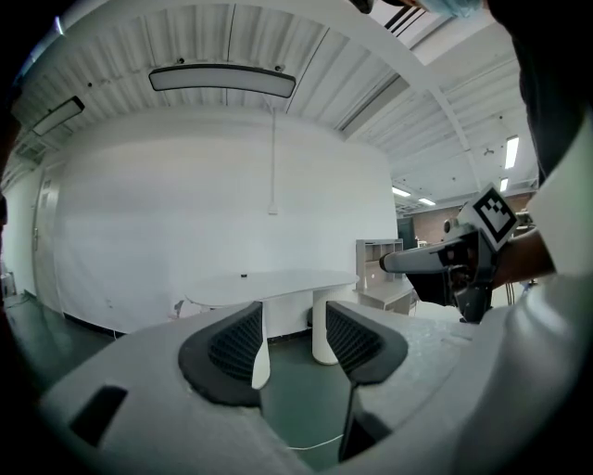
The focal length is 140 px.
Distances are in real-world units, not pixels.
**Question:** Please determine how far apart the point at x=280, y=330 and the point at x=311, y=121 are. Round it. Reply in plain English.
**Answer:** The point at x=280, y=330 and the point at x=311, y=121 sit about 2.5 meters from each other.

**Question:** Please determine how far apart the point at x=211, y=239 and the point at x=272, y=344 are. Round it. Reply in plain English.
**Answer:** The point at x=211, y=239 and the point at x=272, y=344 sit about 1.2 meters from each other.

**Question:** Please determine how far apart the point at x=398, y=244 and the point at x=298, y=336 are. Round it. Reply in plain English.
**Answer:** The point at x=398, y=244 and the point at x=298, y=336 sit about 1.8 meters from each other.

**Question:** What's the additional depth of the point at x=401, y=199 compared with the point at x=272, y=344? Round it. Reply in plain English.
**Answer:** The point at x=401, y=199 is more remote from the camera than the point at x=272, y=344 by 3.4 meters.

